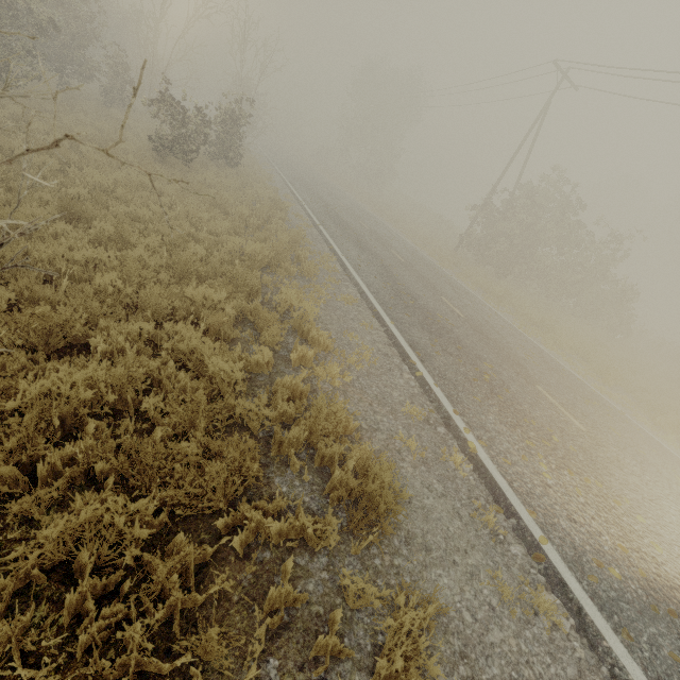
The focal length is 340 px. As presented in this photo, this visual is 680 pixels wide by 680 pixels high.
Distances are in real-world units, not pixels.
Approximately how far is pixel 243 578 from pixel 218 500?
715 millimetres

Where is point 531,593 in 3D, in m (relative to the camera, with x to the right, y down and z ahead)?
(2.16, 2.86, 3.84)

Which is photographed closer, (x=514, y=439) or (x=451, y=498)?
(x=451, y=498)

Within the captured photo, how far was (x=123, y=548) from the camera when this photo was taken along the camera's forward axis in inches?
116

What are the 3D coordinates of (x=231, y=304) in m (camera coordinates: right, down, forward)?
(-1.96, -0.64, 6.12)

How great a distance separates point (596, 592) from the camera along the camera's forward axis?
4.05 meters

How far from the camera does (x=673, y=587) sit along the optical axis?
452 centimetres

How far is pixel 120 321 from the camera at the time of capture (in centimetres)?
541

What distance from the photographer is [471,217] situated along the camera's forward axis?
24078 millimetres

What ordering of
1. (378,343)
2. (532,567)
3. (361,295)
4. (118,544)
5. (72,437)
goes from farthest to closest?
1. (361,295)
2. (378,343)
3. (532,567)
4. (72,437)
5. (118,544)

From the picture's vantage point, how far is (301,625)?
112 inches

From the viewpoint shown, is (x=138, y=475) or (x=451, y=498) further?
(x=451, y=498)

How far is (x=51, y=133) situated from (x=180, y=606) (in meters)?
15.0

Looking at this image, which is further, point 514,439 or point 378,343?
point 378,343

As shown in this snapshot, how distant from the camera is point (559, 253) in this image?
21.2 metres

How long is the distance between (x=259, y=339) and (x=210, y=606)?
4.05 metres

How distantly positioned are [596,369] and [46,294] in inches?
649

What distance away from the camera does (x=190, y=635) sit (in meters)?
2.65

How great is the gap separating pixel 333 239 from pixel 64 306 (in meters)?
10.7

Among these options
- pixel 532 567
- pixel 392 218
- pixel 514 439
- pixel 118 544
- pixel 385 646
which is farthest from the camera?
pixel 392 218

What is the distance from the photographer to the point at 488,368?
849 cm

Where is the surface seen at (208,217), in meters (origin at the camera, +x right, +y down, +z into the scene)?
(-4.15, -3.88, 10.75)
